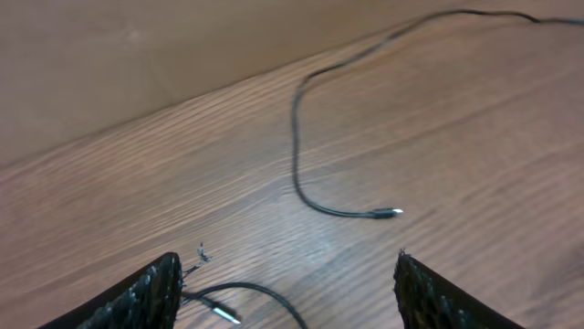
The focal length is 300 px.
Prompt: Is the silver-tipped plug at (224, 313) or point (538, 86) the nearer one? Answer in a sentence.
Response: When the silver-tipped plug at (224, 313) and point (538, 86) are compared by distance to the camera, the closer is the silver-tipped plug at (224, 313).

Prompt: Where along the depth axis is point (482, 277), counting from the camera? Answer in centimeters. Answer in a sentence.
Response: The distance from the camera to point (482, 277) is 30.3cm.

Prompt: What depth does the camera see point (18, 32) at? Answer in centimeters. Answer in a sentence.
Response: Relative to the camera, point (18, 32) sits at a depth of 25.5cm.

